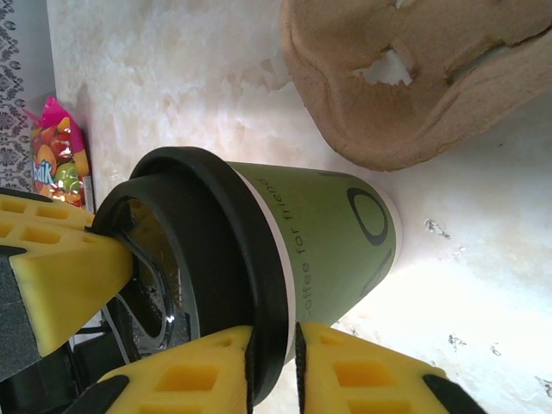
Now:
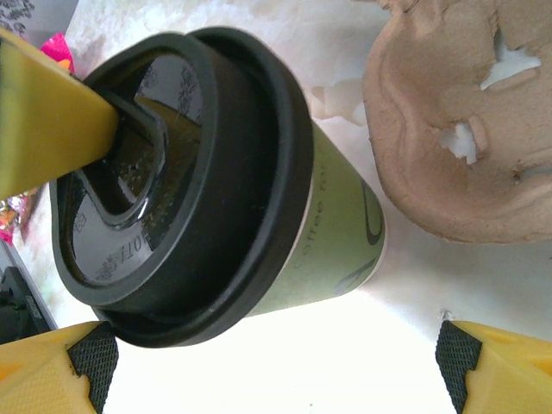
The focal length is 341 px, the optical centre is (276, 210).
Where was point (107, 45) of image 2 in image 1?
[90, 89]
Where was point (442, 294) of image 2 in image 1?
[423, 208]
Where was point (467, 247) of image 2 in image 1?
[430, 160]
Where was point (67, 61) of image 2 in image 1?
[66, 119]
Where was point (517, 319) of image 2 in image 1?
[488, 208]
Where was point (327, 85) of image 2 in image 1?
[271, 56]
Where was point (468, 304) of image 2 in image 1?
[446, 210]
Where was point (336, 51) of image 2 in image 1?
[268, 20]
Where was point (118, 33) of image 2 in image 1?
[94, 74]
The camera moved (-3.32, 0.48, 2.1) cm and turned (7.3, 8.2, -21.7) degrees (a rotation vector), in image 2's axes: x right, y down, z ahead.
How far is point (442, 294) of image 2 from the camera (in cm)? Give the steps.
Same point in image 1: (423, 208)
Lens distortion: small
Corrected for the turn = (423, 208) rotated by (-7.3, -8.2, 21.7) degrees = (354, 294)
Shift in x = 354 - 442 = -88 px
Pixels from centre = 354 - 276 = 78 px
Depth = (focal length * move right - pixels from centre * move ahead) / shift = (341 * (-3.32) - 78 * 2.1) / (-88) = (-1132.12 - 163.8) / (-88) = -1295.92 / (-88) = 14.7 cm
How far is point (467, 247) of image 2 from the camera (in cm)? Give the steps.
Same point in image 1: (430, 160)
Lens distortion: small
Corrected for the turn = (430, 160) rotated by (-7.3, -8.2, 21.7) degrees = (375, 253)
Shift in x = 375 - 467 = -92 px
Pixels from centre = 375 - 276 = 99 px
Depth = (focal length * move right - pixels from centre * move ahead) / shift = (341 * (-3.32) - 99 * 2.1) / (-92) = (-1132.12 - 207.9) / (-92) = -1340.02 / (-92) = 14.6 cm
